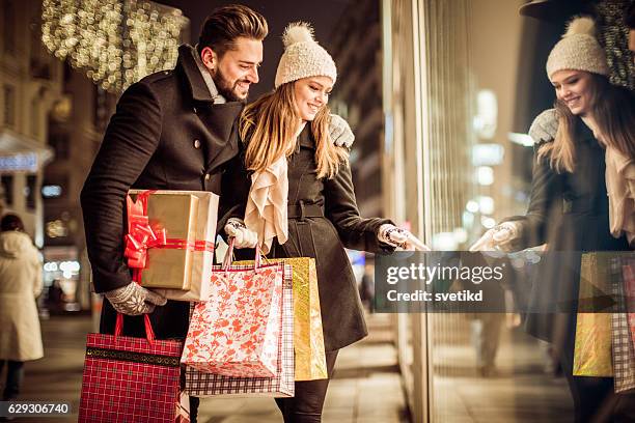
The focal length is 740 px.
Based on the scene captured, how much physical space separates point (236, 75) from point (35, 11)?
1.33 meters

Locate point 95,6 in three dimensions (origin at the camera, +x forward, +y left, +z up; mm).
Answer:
(3107, 928, 858)

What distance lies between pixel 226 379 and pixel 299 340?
255 millimetres

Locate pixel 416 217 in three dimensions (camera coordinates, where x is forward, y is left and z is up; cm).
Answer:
(299, -40, -2)

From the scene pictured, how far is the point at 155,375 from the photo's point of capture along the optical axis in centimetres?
223

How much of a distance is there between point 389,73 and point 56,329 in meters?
2.45

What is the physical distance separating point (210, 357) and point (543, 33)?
5.65 ft

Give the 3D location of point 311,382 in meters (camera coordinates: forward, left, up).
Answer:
(2.41, 0.02, -0.55)

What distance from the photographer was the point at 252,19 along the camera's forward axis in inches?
101

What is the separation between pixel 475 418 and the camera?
10.3 ft

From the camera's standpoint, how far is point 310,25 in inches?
108

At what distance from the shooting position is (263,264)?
2.31 metres

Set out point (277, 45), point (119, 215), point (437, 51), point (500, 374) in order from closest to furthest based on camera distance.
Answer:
point (119, 215) → point (277, 45) → point (437, 51) → point (500, 374)

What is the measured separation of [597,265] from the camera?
8.87 feet

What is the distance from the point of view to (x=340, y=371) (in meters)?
4.18

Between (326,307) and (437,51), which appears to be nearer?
(326,307)

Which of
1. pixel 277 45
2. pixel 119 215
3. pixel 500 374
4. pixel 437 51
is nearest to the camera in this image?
pixel 119 215

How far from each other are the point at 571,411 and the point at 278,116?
1.56 meters

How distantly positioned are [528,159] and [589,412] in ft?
3.16

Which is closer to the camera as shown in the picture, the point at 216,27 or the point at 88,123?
the point at 216,27

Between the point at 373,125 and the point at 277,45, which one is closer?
the point at 277,45

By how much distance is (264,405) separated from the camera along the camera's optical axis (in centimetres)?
316

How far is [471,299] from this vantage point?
8.87 feet
